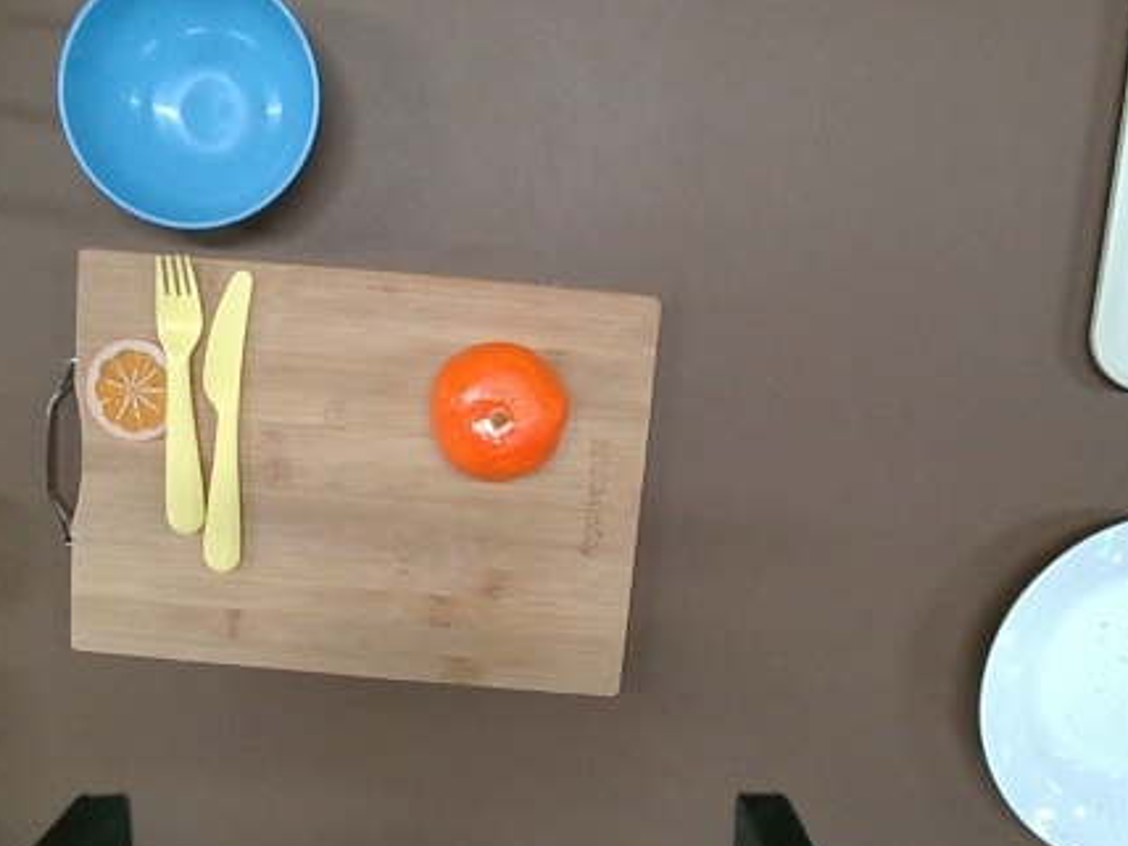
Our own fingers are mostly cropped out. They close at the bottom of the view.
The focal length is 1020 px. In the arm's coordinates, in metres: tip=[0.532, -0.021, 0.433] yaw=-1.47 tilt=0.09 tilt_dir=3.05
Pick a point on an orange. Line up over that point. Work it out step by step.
Orange: pixel (502, 409)
Spot straight below the gripper: (494, 420)
Offset right in the picture ≈ 0.005 m
Offset up in the picture ≈ 0.006 m
Picture right, in the arm's axes = (cos(yaw), sin(yaw)) = (cos(-1.47), sin(-1.47)) = (0.101, -0.995)
Picture up, in the arm's axes = (-sin(yaw), cos(yaw)) = (0.995, 0.101)
Move = offset right × picture right + offset up × picture up = 0.005 × (0.101, -0.995) + 0.006 × (0.995, 0.101) = (0.006, -0.004) m
Goal = tip + move = (0.532, -0.021) + (0.006, -0.004) = (0.538, -0.025) m
Length of the move = √(0.006² + (-0.004)²) = 0.007 m
Lined up before the move (within 0.02 m)? 0.007 < 0.02, so yes
